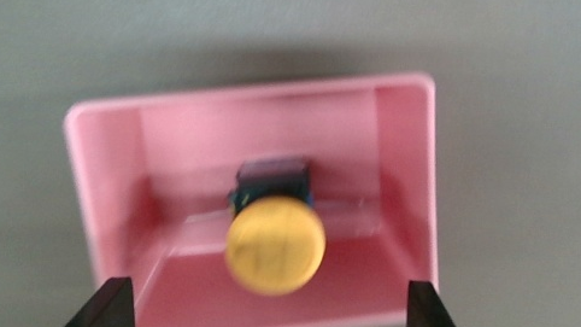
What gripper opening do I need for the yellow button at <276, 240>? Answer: 3.8 centimeters or so.
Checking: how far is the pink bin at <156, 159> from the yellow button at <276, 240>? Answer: About 10.1 centimeters.
